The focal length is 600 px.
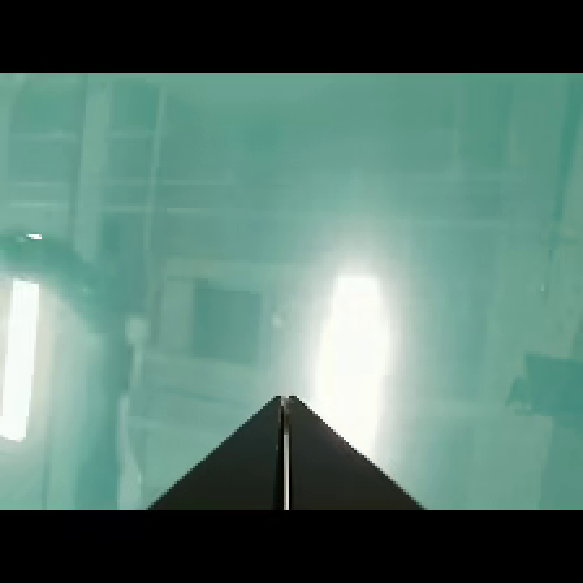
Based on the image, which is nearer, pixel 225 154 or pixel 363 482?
pixel 363 482

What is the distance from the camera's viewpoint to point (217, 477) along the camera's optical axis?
0.115 m

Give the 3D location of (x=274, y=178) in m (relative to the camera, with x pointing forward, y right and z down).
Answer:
(0.407, 0.015, -0.099)

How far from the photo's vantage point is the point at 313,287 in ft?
1.312

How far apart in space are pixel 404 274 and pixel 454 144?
8.2 cm

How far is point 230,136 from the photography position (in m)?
0.420

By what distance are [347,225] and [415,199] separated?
0.148 feet

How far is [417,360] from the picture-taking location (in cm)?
37.3

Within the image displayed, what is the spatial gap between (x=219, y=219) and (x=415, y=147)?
0.461 feet

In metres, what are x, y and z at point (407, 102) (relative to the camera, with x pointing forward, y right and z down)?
(0.368, 0.095, -0.136)

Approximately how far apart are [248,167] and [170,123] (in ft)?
0.246

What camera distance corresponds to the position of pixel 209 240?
0.429 m

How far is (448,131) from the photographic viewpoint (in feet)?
1.174

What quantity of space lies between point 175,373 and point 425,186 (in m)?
0.219

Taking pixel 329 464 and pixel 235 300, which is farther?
pixel 235 300

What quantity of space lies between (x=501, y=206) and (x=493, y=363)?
0.300 ft

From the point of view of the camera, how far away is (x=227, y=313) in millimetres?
426

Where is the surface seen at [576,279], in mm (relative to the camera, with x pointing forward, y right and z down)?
(335, 181, -25)

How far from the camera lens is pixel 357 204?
38.3cm

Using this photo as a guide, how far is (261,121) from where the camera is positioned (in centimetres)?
41.0
